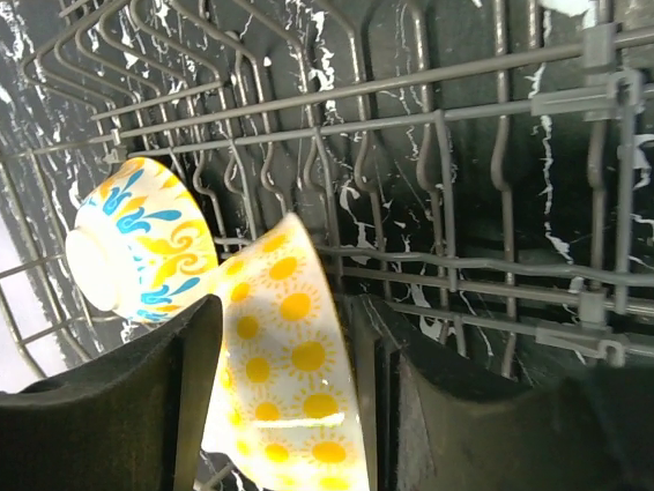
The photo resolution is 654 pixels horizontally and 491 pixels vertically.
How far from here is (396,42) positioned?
177mm

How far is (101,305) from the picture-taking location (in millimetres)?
282

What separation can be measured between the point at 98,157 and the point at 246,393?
0.957 feet

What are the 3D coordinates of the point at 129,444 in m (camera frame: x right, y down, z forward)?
(-0.035, 0.035, 0.078)

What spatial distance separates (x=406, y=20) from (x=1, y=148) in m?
0.508

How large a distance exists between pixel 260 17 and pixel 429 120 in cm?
9.5

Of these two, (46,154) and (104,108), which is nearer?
(104,108)

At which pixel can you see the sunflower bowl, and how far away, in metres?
(288, 351), 0.142 metres

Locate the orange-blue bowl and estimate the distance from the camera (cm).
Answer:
[132, 247], 25.8 cm

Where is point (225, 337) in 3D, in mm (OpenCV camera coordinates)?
(-33, 30, 148)

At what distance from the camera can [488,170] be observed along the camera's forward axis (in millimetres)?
174

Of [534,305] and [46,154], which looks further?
[46,154]

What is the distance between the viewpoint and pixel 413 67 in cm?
17.7

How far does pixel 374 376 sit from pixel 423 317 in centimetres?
9.9

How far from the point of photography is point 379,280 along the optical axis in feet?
0.734

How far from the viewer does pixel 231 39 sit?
0.731 feet

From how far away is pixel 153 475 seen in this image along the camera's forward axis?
8.9cm

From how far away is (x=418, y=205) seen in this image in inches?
7.74

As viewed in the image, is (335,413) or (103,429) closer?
(103,429)
